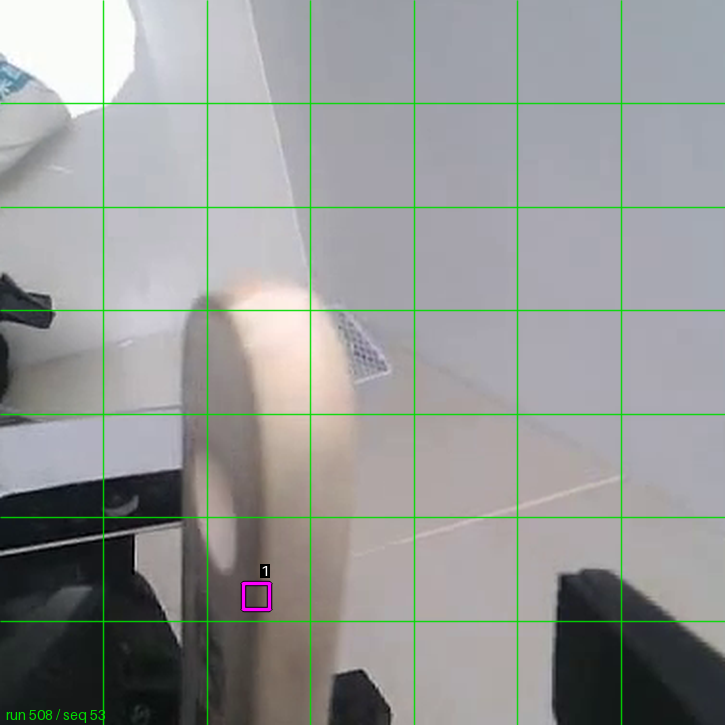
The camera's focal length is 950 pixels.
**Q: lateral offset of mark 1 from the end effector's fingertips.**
The lateral offset of mark 1 from the gripper fingertips is 8 mm left.

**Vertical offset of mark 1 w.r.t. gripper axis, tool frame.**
In the end effector frame, the vertical misalignment between the approach axis and mark 1 is 26 mm up.

